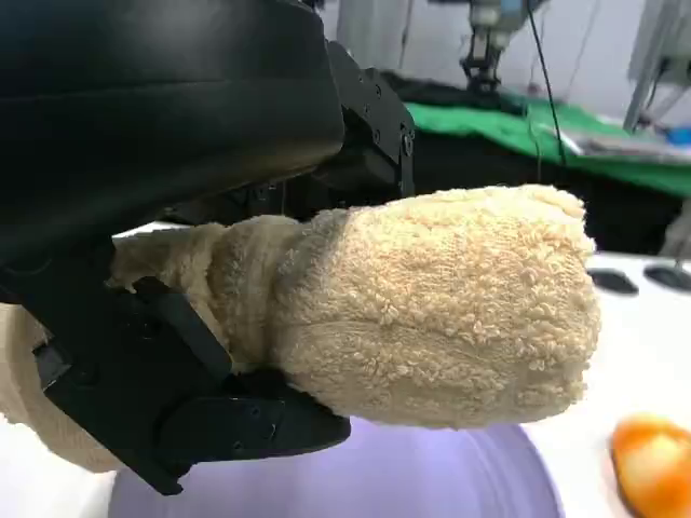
range offset the plate at pixel 432,486 behind the towel at pixel 432,323 - 12.6 cm
camera-to-spot at pixel 601,270 distance - 48.3 cm
depth of the spot at pixel 209,503 - 19.6 cm
the spot at pixel 531,55 z-depth - 143.8 cm
the spot at pixel 429,70/the spot at pixel 307,363 farther from lens - the spot at pixel 429,70
the spot at pixel 614,21 vs the spot at pixel 378,412 nearer camera - the spot at pixel 378,412
the spot at pixel 531,55–the plate at pixel 432,486 distance - 158.0 cm
